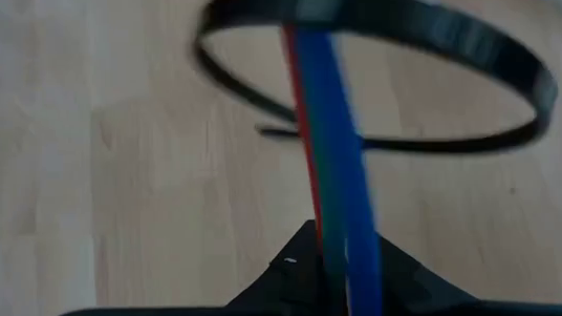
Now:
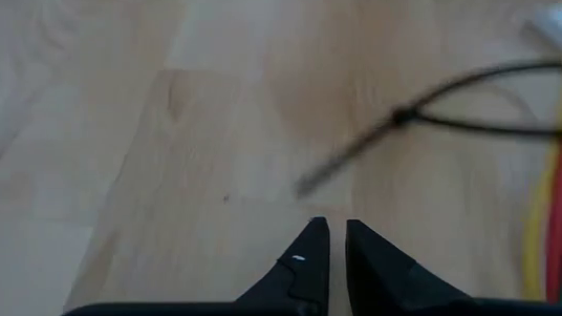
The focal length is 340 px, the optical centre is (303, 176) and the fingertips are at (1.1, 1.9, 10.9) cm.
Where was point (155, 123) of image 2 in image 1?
[100, 155]
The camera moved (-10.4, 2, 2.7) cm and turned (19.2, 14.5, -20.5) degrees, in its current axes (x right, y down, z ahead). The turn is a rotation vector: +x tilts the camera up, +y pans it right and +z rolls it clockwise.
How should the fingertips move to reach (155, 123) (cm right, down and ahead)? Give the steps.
In image 1: (100, 155)
Lens distortion: small
With the camera's turn undone = (100, 155) rotated by (-19.2, -14.5, 20.5) degrees = (-34, 173)
Disparity in x = -34 - 155 = -189 px
Pixels from centre = -34 - 303 = -337 px
Depth = (focal length * move right - pixels from centre * move ahead) / disparity = (340 * (-10.4) - (-337) * 2.7) / (-189) = (-3536 - (-909.9)) / (-189) = -2626.1 / (-189) = 13.9 cm
Right of the camera = (x - centre x) * depth / focal length = (155 - 303) * 13.9 / 340 = -6.1 cm
Down from the camera = (y - centre y) * depth / focal length = (123 - 176) * 13.9 / 340 = -2.2 cm
Offset = (right, down, depth) - fingertips = (-6.1, -2.2, 13.9) - (1.1, 1.9, 10.9) = (-7.2, -4.1, 3.0) cm
Between the fingers? no
